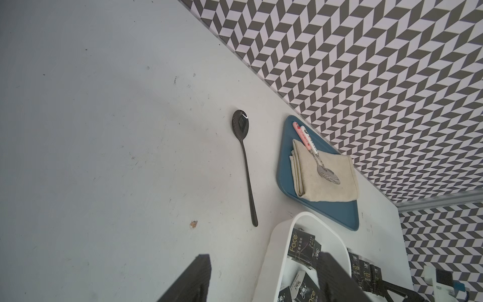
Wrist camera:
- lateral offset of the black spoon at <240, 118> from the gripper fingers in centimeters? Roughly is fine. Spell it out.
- Left: two centimetres.
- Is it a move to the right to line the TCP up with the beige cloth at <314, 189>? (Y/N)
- Y.
